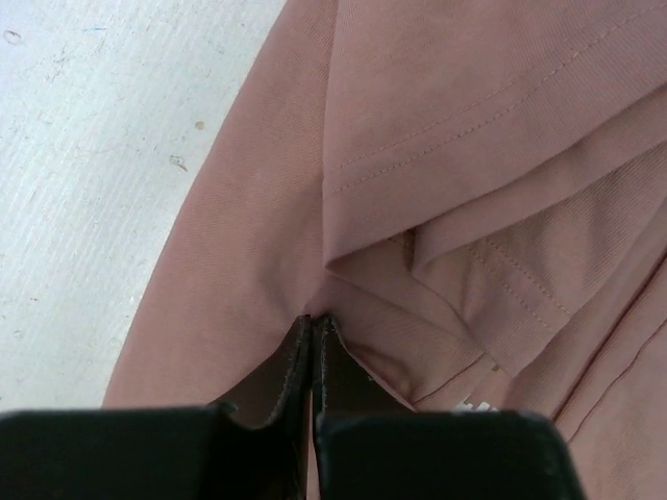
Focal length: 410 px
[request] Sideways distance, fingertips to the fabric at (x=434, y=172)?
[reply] 35 millimetres right.
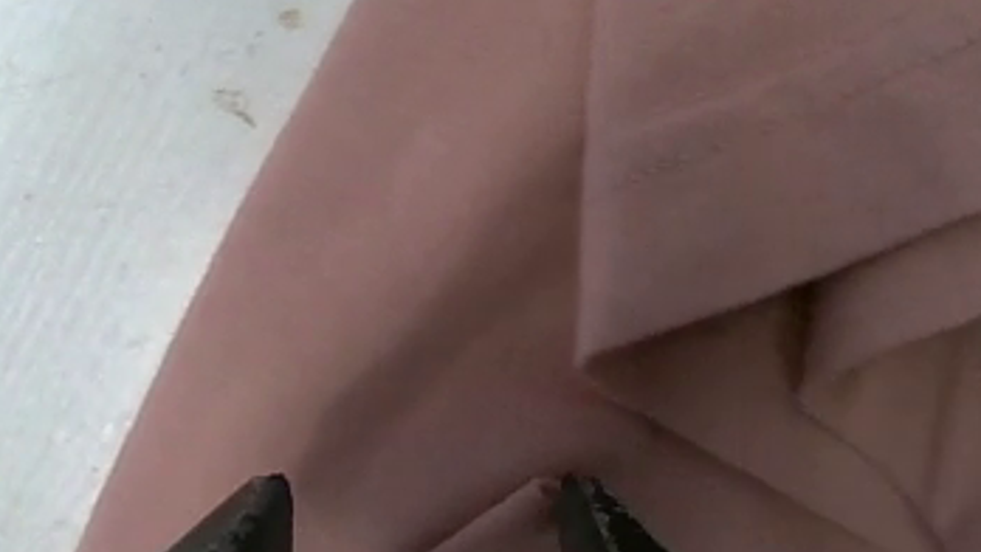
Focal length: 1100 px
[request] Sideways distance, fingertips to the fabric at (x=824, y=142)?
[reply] 48 millimetres right.
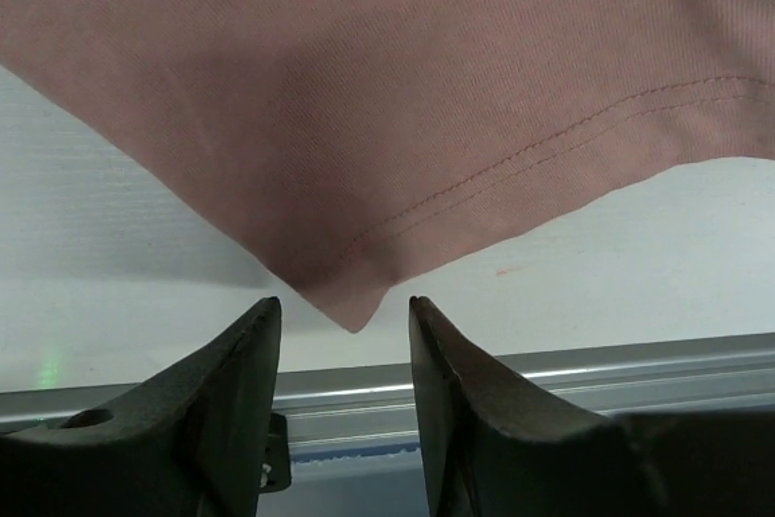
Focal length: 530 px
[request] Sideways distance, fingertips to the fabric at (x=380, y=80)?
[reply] 9 millimetres right.
